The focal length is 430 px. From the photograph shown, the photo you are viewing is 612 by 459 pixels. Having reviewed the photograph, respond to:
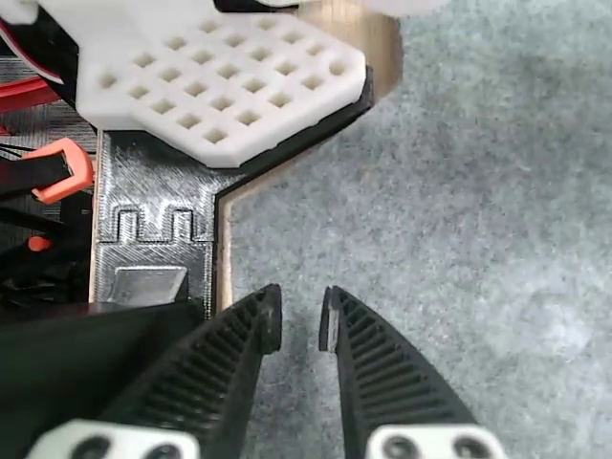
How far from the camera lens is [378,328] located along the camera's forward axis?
4.44 inches

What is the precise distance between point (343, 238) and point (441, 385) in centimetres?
8.5

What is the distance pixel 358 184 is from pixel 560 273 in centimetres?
8.5

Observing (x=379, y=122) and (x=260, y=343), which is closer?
(x=260, y=343)

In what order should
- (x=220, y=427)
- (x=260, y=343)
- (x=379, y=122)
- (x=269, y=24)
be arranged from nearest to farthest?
(x=220, y=427) → (x=260, y=343) → (x=269, y=24) → (x=379, y=122)

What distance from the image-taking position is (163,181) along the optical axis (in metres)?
0.15

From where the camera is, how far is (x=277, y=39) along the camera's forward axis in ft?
0.49

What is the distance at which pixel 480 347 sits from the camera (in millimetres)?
163

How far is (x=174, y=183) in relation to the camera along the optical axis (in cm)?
15.3

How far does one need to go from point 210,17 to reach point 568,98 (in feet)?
0.47

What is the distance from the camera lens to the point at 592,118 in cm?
17.6

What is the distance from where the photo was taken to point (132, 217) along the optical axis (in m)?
0.15

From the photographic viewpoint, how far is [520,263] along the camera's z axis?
0.17m

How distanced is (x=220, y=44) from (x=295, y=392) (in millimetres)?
128

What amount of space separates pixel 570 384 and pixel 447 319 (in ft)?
0.17

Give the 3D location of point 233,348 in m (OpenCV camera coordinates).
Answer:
(-0.020, 0.028, 0.104)

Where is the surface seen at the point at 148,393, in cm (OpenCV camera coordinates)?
(-3.3, 3.2, 8.6)

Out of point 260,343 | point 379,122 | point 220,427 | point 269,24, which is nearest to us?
point 220,427

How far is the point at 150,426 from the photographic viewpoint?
3.15 inches

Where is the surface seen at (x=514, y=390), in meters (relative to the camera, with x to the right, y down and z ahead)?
(0.074, 0.060, 0.161)

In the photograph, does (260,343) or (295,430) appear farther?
(295,430)

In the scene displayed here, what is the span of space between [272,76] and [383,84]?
0.05 metres
